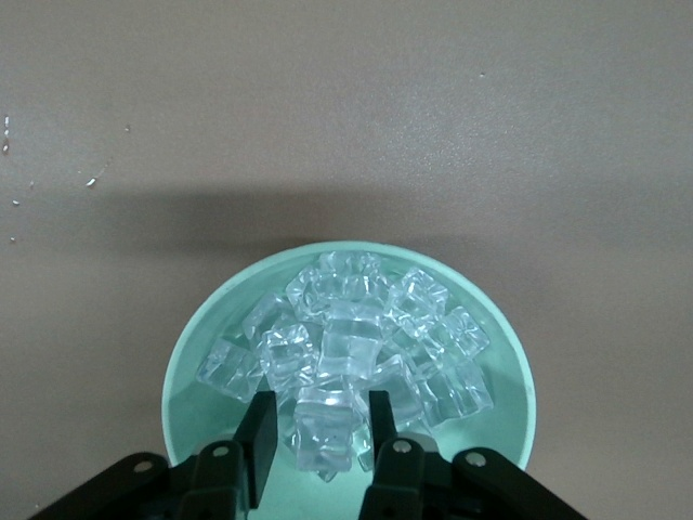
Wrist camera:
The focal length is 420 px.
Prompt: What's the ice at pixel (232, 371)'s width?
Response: 2.3 cm.

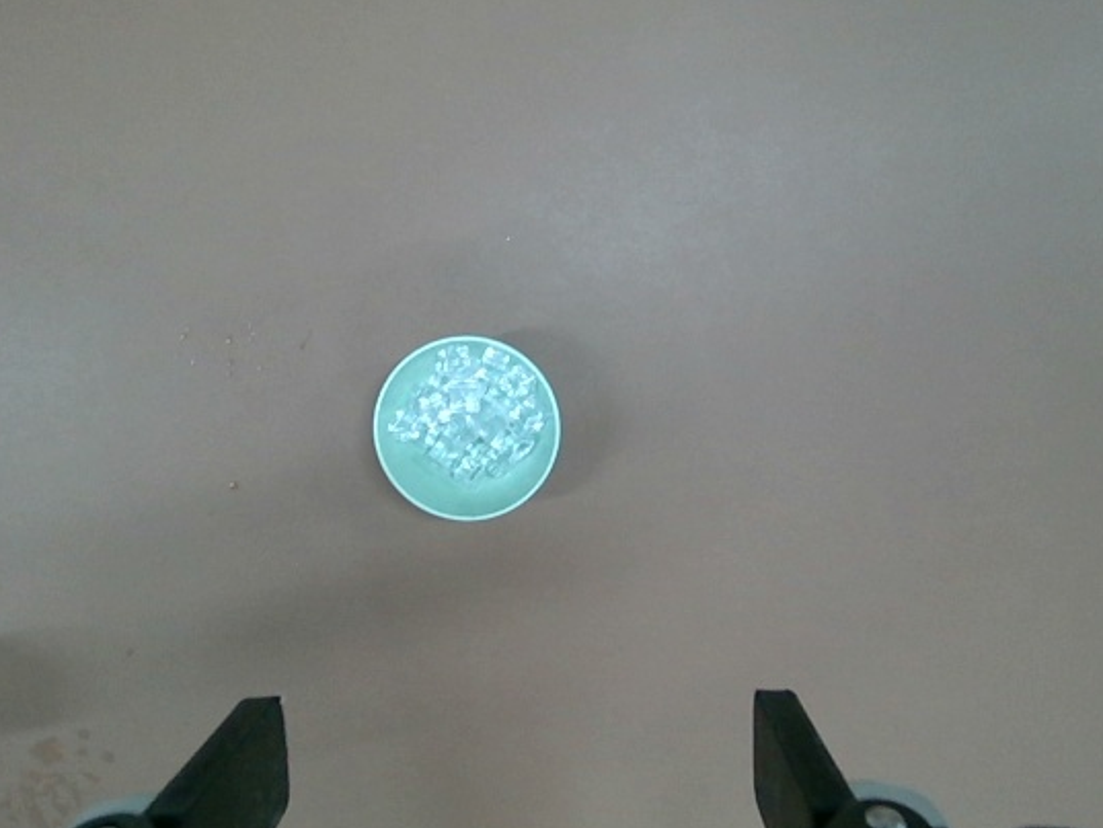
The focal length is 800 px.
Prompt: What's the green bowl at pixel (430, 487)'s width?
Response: 13.5 cm.

